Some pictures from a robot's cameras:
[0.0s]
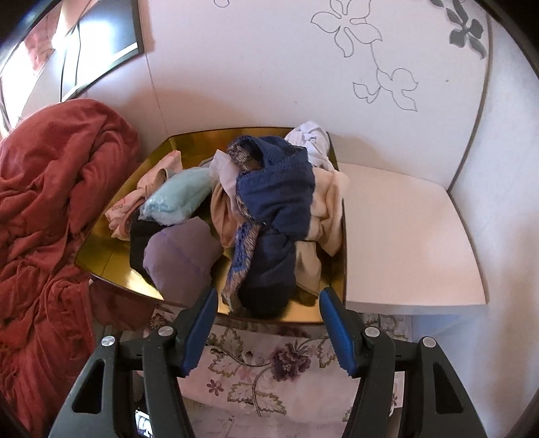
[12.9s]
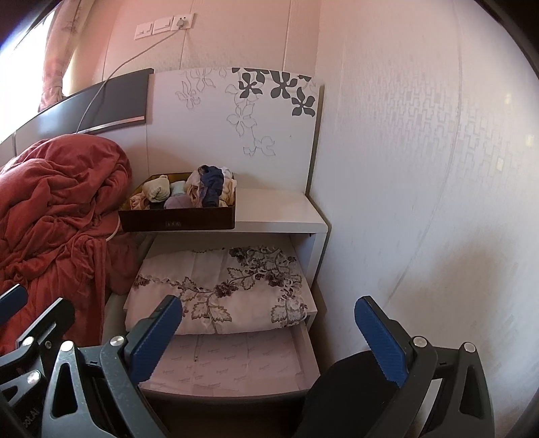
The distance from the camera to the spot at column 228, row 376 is 0.422 meters.
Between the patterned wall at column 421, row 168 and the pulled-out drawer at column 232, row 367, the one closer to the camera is the patterned wall.
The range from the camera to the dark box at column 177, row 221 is 0.406 meters.
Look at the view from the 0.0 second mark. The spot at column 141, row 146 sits 0.353 meters from the camera.
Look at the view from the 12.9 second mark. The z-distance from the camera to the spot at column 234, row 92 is 0.507 meters.
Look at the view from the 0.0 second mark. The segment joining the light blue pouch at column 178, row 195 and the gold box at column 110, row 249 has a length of 0.145 meters.
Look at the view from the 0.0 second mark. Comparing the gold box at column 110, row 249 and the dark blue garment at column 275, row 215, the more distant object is the gold box.
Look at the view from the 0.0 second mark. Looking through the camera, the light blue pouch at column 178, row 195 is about 0.174 meters away.
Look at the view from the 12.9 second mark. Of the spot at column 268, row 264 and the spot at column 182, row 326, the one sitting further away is the spot at column 268, row 264.
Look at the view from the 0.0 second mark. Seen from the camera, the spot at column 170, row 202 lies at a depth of 0.164 meters.
